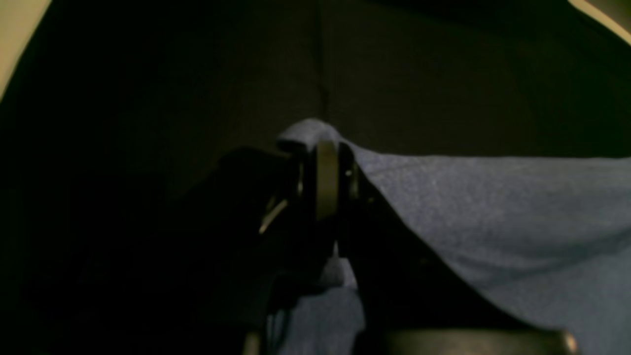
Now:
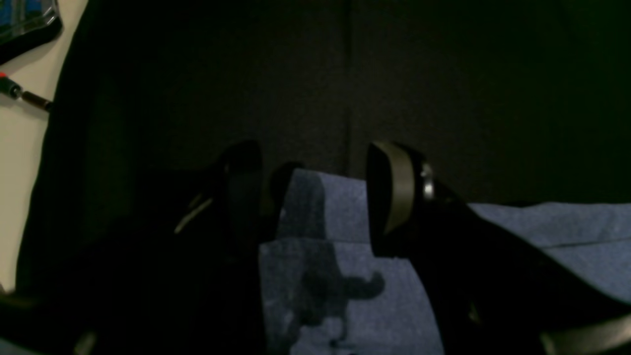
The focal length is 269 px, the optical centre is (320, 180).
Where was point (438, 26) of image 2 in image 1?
[422, 123]
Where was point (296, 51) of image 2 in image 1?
[270, 151]
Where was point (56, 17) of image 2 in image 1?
out of view
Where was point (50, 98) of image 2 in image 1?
out of view
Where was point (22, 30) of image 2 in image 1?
out of view
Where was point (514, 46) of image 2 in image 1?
[494, 146]
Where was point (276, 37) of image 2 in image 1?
[246, 132]
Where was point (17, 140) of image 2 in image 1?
out of view
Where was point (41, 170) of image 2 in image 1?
out of view
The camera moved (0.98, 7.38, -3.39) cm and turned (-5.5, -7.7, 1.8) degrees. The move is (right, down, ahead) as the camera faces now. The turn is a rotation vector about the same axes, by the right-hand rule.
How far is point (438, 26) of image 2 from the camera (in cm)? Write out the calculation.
In image 1: (422, 123)
Lens distortion: small
Corrected for the turn = (422, 123) rotated by (5.5, 7.7, -1.8) degrees = (467, 87)
Parallax in y = 87 - 26 = 61 px
Pixels from centre = 87 - 180 = -93 px
Depth = (focal length * move down - pixels from centre * move ahead) / parallax = (269 * 7.38 - (-93) * (-3.39)) / 61 = (1985.22 - 315.27) / 61 = 1669.95 / 61 = 27.4 cm
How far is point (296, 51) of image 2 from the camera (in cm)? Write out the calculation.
In image 1: (270, 151)
Lens distortion: small
Corrected for the turn = (270, 151) rotated by (5.5, 7.7, -1.8) degrees = (305, 126)
Parallax in y = 126 - 51 = 75 px
Pixels from centre = 126 - 180 = -54 px
Depth = (focal length * move down - pixels from centre * move ahead) / parallax = (269 * 7.38 - (-54) * (-3.39)) / 75 = (1985.22 - 183.06) / 75 = 1802.16 / 75 = 24.0 cm
